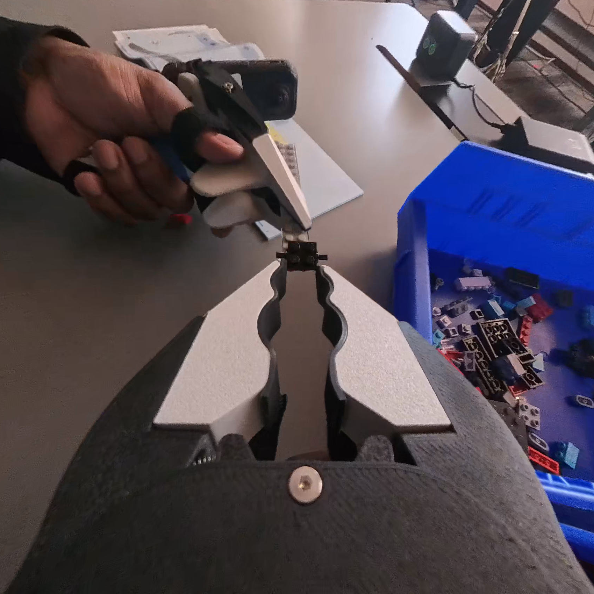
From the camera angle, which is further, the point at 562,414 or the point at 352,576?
the point at 562,414

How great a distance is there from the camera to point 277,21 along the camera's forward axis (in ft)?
1.45

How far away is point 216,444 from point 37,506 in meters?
0.18

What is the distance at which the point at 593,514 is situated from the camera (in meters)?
0.13

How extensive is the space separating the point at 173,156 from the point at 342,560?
22.5 cm

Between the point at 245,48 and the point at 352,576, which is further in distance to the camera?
the point at 245,48

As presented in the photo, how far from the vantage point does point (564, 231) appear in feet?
0.78

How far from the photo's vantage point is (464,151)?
0.20m

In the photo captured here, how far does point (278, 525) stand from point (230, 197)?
0.660 feet

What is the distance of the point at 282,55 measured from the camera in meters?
0.40

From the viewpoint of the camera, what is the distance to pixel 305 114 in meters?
0.35

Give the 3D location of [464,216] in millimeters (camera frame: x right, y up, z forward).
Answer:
(150, 73, 245)

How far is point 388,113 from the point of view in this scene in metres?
0.38

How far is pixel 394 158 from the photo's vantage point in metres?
0.34

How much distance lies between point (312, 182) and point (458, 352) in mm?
217

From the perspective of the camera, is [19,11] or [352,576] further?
[19,11]

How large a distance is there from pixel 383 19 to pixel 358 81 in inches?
9.37

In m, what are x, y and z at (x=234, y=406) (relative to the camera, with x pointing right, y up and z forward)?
(-0.015, -0.026, 0.068)

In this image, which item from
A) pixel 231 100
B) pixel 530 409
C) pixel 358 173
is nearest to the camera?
pixel 231 100

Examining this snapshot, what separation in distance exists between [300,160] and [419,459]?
31.4cm

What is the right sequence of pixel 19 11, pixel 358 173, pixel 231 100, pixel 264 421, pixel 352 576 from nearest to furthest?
pixel 352 576
pixel 264 421
pixel 231 100
pixel 358 173
pixel 19 11

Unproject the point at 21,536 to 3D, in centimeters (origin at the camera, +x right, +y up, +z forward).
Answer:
(-14.4, -12.5, 15.6)

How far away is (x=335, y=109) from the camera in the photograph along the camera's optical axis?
14.32 inches
